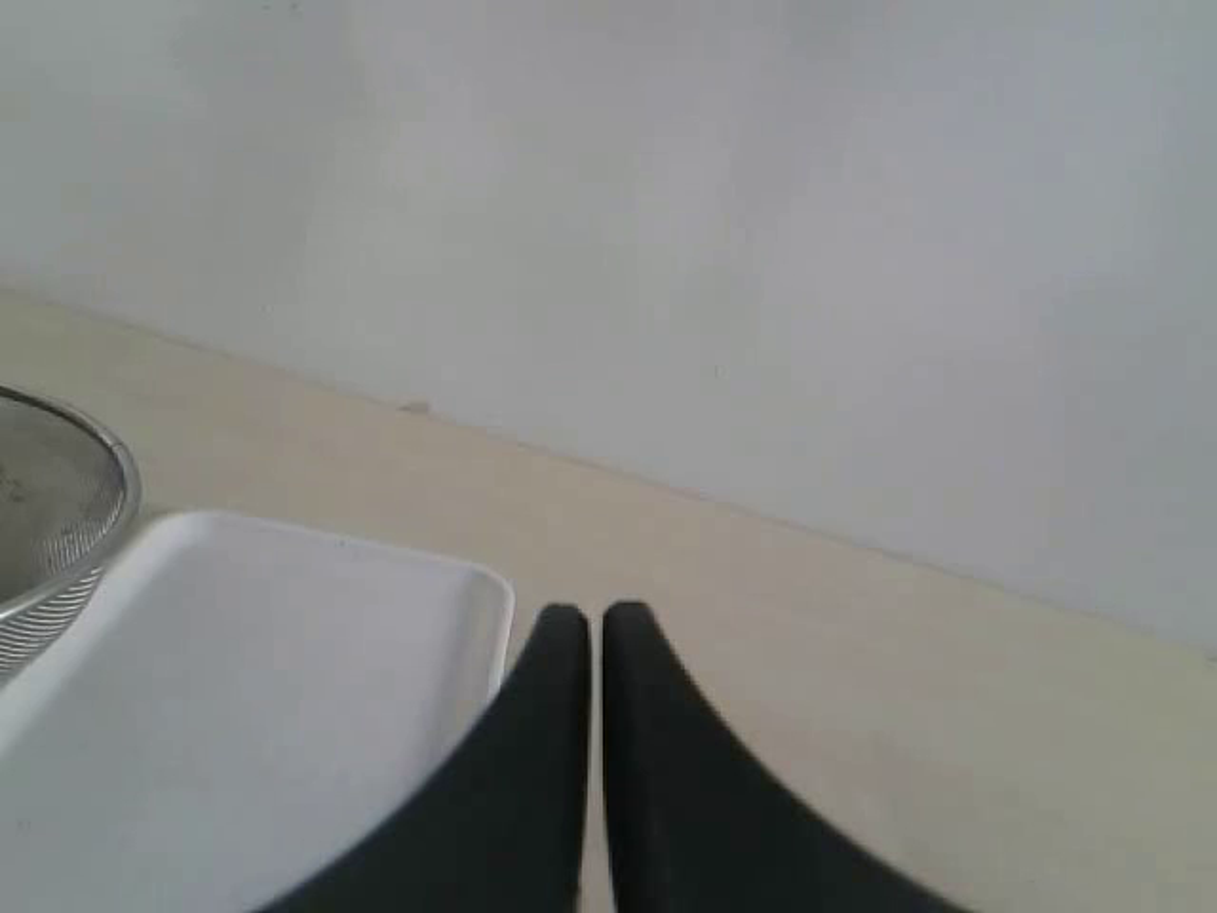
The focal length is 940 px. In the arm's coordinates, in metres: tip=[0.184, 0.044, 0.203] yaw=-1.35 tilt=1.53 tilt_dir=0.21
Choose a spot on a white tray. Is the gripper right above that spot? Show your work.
White tray: pixel (231, 706)
Going straight down, the gripper lands: below the picture
Error right in the picture ≈ -0.105 m
Error up in the picture ≈ 0.225 m
Picture right, in the arm's axes = (cos(yaw), sin(yaw)) = (cos(-1.35), sin(-1.35)) = (0.219, -0.976)
Picture up, in the arm's axes = (-sin(yaw), cos(yaw)) = (0.976, 0.219)
Move = error right × picture right + error up × picture up = -0.105 × (0.219, -0.976) + 0.225 × (0.976, 0.219) = (0.197, 0.152) m
Goal = tip + move = (0.184, 0.044) + (0.197, 0.152) = (0.381, 0.196) m
Distance to move = √(0.197² + 0.152²) = 0.249 m
Lined up (within 0.02 m)? 0.249 ≥ 0.02, so no
